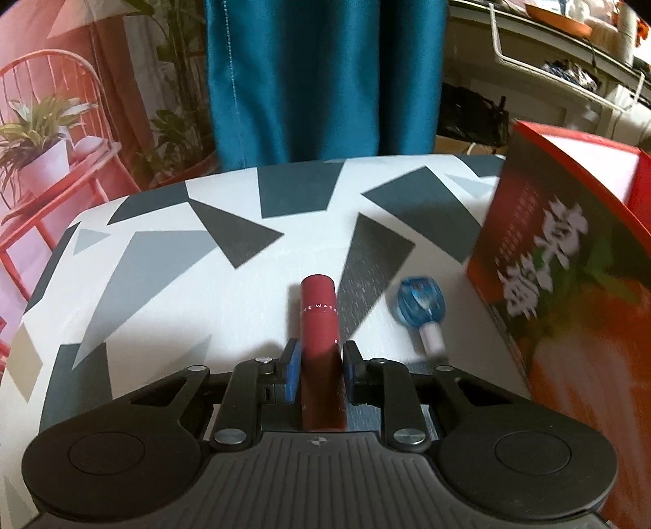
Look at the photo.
Q1. The patterned table at column 163, row 244: how much farther than the white stem at column 432, row 338 (inches)? Reply in plain English.
A1. 3.6 inches, approximately.

Q2. How much distance separates the camera from the teal curtain at column 326, row 81 (inches)? Reply in plain English.
A2. Estimated at 11.8 inches.

Q3. Of the spot at pixel column 412, row 88 and the red cardboard box at column 549, row 265, which lies nearer to the camera? Reply in plain English.
A3. The red cardboard box at column 549, row 265 sits closer.

Q4. What's the range from the camera to the dark red cylindrical tube at column 318, row 301 (inches)? Reply in plain English.
A4. Looks like 6.5 inches.

Q5. what is distance of the spot at pixel column 339, row 70 to the camera
In inches, please. Reply in plain English.
A5. Approximately 11.3 inches.

